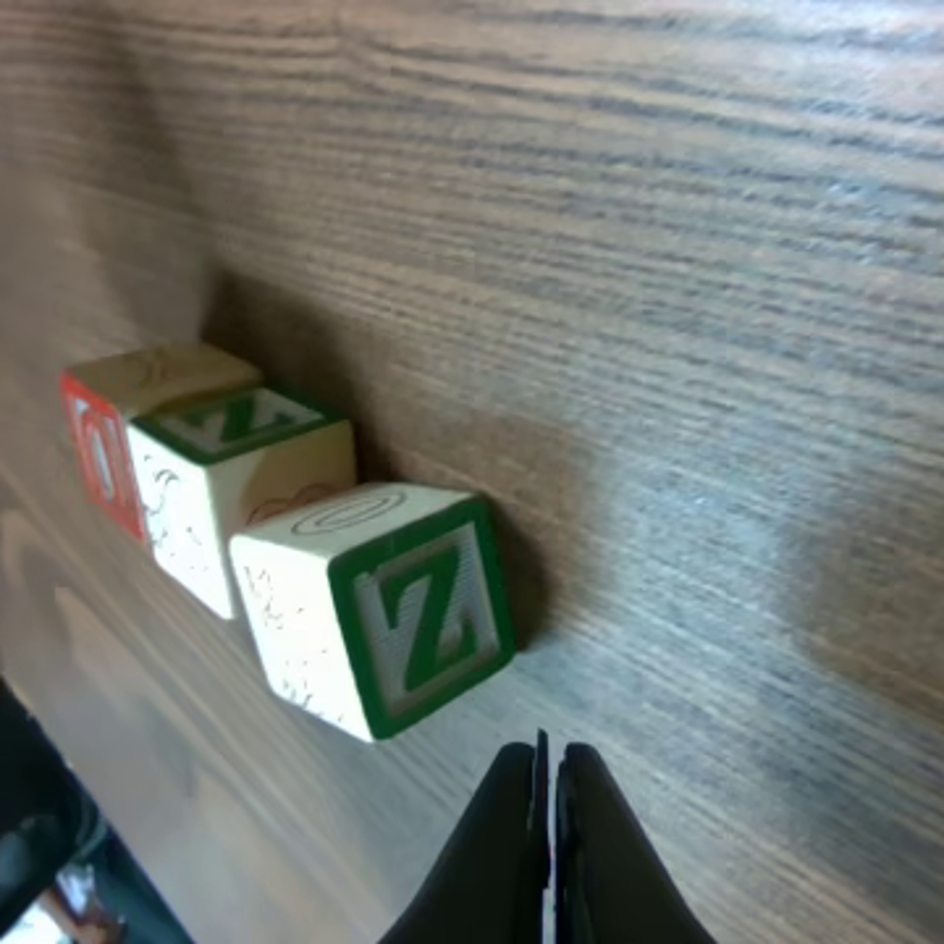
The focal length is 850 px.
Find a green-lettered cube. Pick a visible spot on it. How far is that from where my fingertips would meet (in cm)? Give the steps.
Where the fingertips would meet: at (548, 782), depth ≈ 9.5 cm
Green-lettered cube: at (368, 572), depth ≈ 12.1 cm
Forward = object depth - fingertip depth = 12.1 - 9.5 = 2.6 cm
Right of the fingertips ≈ -2.6 cm
Down from the fingertips ≈ -2.0 cm
Distance = √(forward² + right² + down²) = √(2.6² + (-2.6)² + (-2.0)²) = 4.2 cm
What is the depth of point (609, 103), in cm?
9.5
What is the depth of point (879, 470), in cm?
8.7
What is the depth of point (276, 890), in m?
0.292
